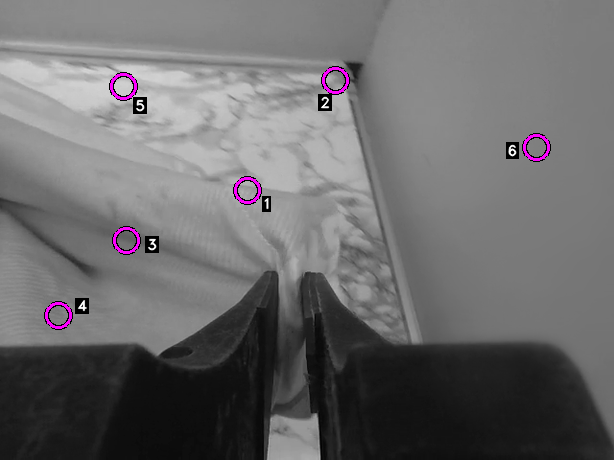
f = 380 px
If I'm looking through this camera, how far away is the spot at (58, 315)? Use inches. Roughly 6.5 in
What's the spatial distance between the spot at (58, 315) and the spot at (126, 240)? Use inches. Roughly 1.8 in
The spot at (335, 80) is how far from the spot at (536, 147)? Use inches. Roughly 14.8 in
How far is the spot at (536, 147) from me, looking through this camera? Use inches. Roughly 12.3 in
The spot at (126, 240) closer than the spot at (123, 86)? Yes
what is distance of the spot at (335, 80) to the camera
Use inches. Roughly 24.0 in
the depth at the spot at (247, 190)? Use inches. Roughly 6.1 in
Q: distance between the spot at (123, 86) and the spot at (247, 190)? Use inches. Roughly 18.6 in
